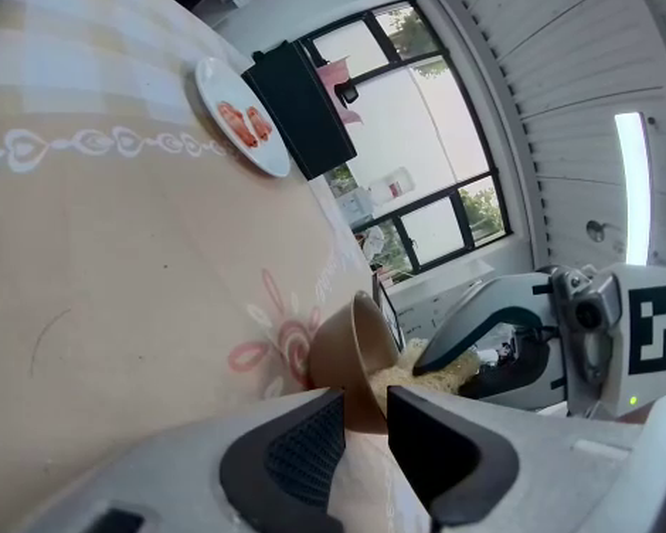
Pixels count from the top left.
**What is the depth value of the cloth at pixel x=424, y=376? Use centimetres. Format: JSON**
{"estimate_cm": 12.3}

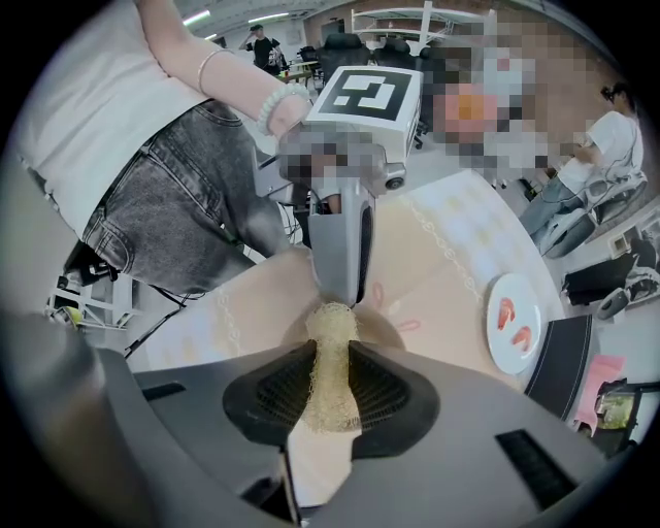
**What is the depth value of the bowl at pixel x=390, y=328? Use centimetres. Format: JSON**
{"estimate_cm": 17.3}

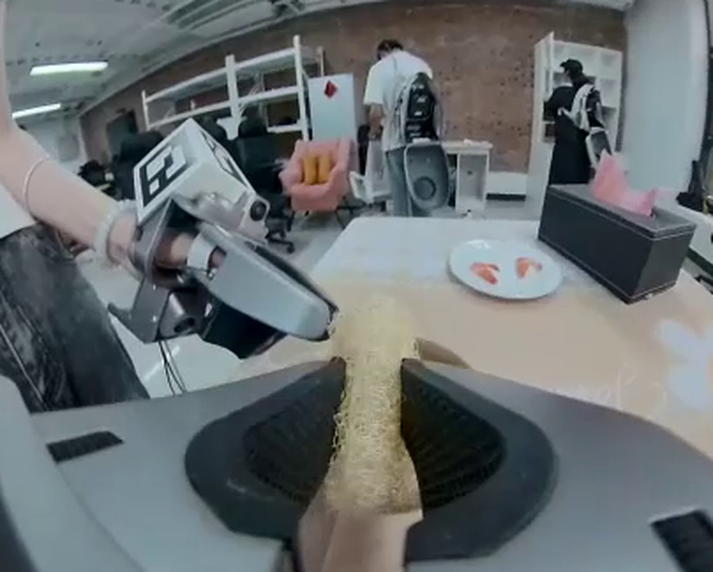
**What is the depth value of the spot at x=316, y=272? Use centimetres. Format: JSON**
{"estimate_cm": 39.7}

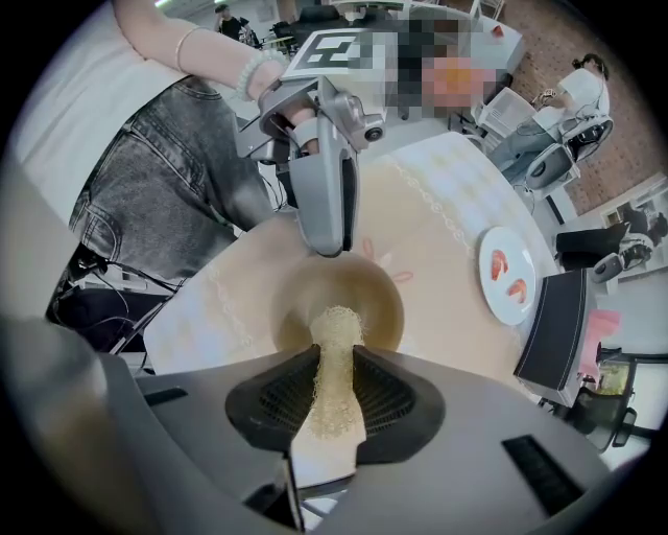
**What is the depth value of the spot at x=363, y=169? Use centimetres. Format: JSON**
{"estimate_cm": 21.8}

